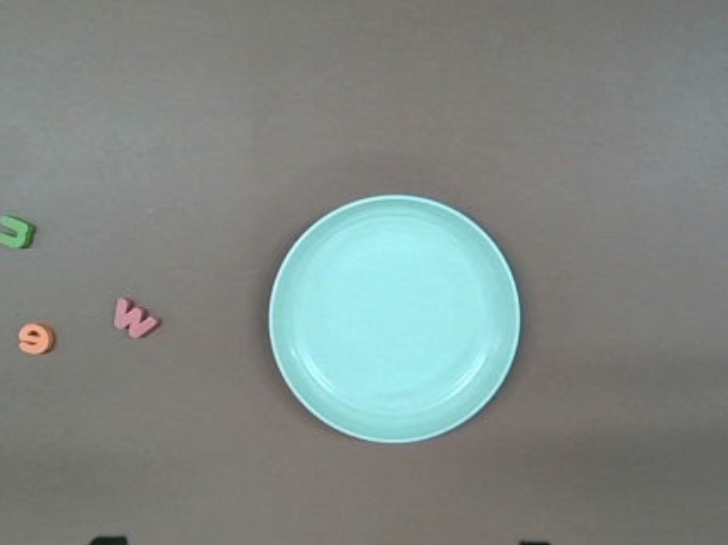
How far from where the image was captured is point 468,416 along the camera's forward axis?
0.53 meters

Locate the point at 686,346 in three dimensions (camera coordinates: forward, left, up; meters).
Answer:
(0.539, -0.268, -0.062)

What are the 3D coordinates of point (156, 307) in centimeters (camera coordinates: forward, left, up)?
(55.1, 17.3, -3.0)

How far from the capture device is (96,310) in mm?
553

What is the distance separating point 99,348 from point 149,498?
138mm

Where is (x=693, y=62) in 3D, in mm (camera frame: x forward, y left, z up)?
(523, -258, 165)

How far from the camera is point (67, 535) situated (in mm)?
569

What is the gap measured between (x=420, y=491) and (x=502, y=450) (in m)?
0.08

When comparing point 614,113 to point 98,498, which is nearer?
point 614,113

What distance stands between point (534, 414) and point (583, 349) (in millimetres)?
68

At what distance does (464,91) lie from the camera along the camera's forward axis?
530 mm

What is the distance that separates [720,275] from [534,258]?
153 mm

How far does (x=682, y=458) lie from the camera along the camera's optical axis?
546 millimetres

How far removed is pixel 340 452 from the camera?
555 millimetres

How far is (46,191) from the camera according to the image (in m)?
0.55

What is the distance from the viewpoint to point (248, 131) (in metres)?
0.54

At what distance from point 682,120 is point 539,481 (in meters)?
0.32

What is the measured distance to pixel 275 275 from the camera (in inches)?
21.52

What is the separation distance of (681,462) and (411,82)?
38.9 centimetres

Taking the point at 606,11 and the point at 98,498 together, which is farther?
the point at 98,498
